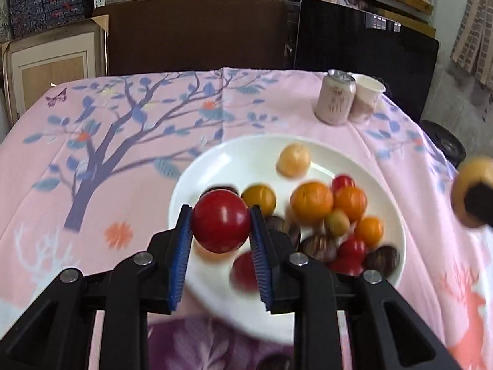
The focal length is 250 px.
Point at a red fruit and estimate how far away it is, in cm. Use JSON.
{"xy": [220, 226], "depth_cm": 10.7}
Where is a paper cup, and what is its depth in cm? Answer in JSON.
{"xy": [365, 97], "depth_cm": 39.2}
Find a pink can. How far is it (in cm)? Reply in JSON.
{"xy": [335, 101], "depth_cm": 39.2}
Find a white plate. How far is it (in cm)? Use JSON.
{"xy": [247, 165], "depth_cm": 30.8}
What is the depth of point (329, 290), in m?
0.060
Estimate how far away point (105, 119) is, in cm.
39.3
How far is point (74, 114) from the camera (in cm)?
41.2
